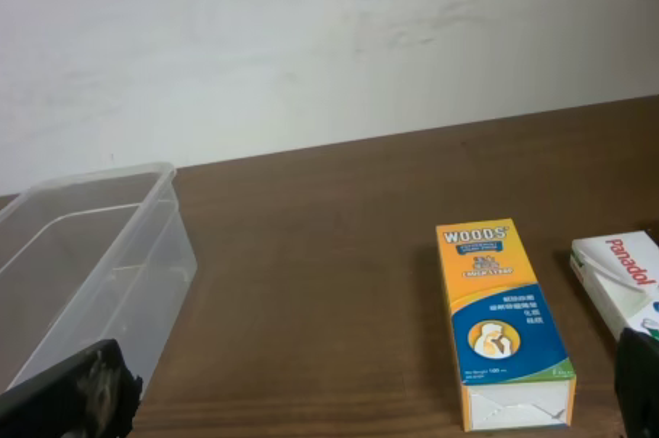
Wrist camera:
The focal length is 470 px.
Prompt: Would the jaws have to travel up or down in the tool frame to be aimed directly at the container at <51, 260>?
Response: Move the gripper down.

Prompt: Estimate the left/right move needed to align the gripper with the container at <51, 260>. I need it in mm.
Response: 262 millimeters to the left or so.

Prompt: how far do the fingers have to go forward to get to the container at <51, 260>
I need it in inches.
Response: That'd be 10.7 inches.

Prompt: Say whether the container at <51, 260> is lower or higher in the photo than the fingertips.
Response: The container at <51, 260> is higher in the photo.

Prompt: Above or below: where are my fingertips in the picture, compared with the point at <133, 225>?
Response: The fingertips appear below the point at <133, 225> in the picture.

